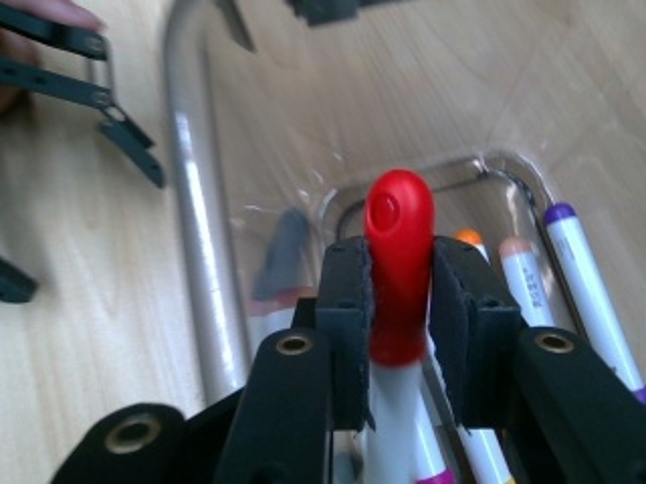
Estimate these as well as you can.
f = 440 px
### Find the difference in distance from the camera, the point at (578,263) versus the point at (606,380). Use a full sentence.
The depth gap between the point at (606,380) and the farther point at (578,263) is 13 cm.

### What's the depth to the point at (638,162)? Use a full sentence.
The point at (638,162) has a depth from the camera of 22 cm.

### Tell me how far into the scene the point at (172,331) sits, measured from the camera. Use a full sentence.
In this image, the depth of the point at (172,331) is roughly 22 cm.

### Distance from the point at (128,140) to the point at (578,263)? Use a full sentence.
A string stretched from the point at (578,263) to the point at (128,140) would measure 22 cm.

### how far between the point at (638,162) and the point at (172,331)
Use a full sentence.
The Euclidean distance from the point at (638,162) to the point at (172,331) measures 25 cm.

